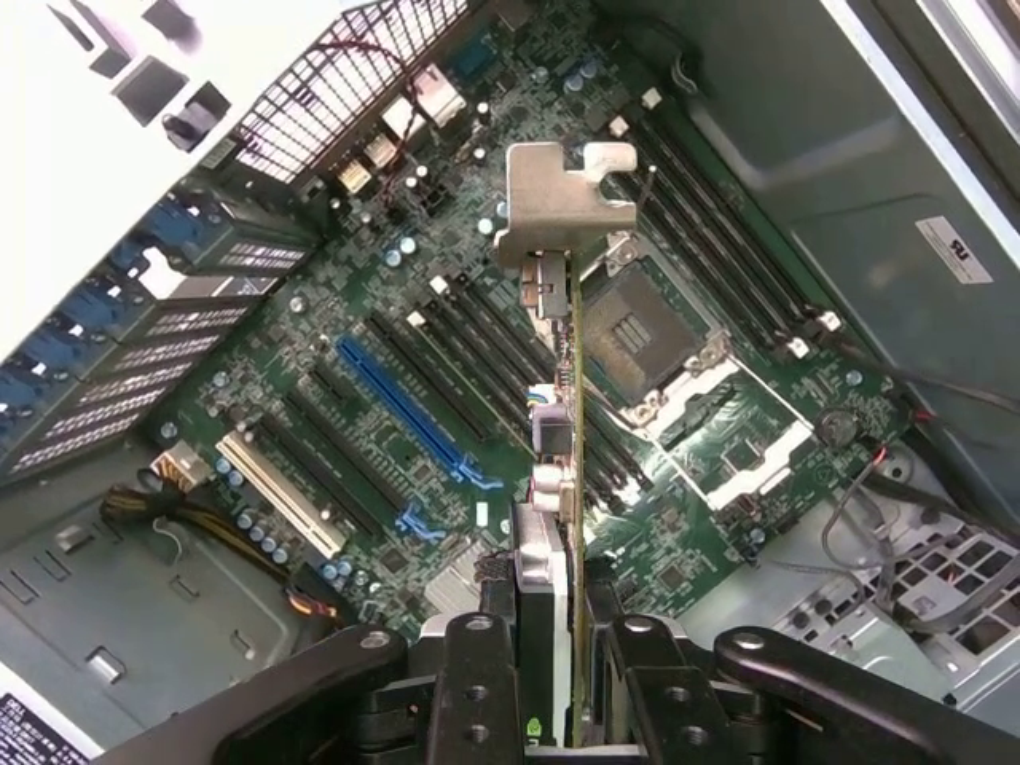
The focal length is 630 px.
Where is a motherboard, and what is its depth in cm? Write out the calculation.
Location: (359, 421)
Edge pixels: (321, 576), (738, 183)
Size in the image = sqrt((738 - 321)^2 + (576 - 183)^2) = 573 px
Real size ≈ 30.7 cm
Distance from the camera = focal length * real size / size in the image = 630 * 30.7 / 573 = 33.8 cm
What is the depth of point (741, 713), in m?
0.101
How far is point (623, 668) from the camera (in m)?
0.102
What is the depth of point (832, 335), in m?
0.318
